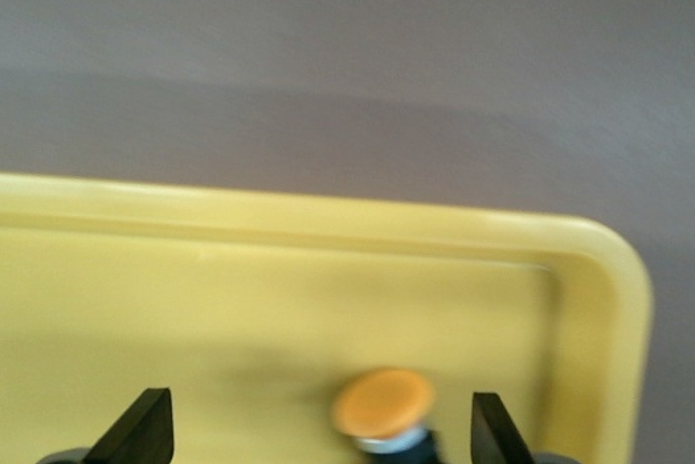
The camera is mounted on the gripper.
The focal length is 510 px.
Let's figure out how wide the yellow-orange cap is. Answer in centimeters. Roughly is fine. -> The yellow-orange cap: about 4 cm.
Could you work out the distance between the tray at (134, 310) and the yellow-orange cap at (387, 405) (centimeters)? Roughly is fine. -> Estimated: 11 cm.
